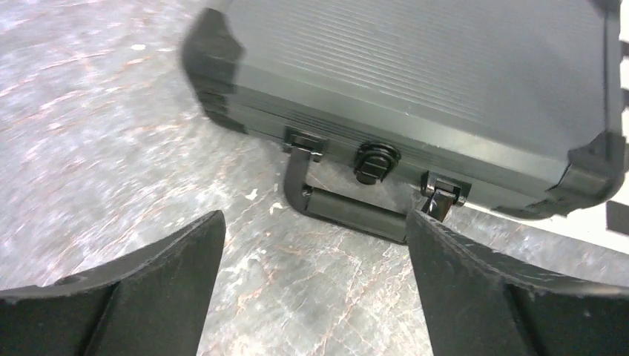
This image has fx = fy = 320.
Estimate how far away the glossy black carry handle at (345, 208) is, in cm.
27.6
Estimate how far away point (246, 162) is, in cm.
30.1
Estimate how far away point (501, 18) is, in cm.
25.2
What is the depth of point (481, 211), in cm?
30.4
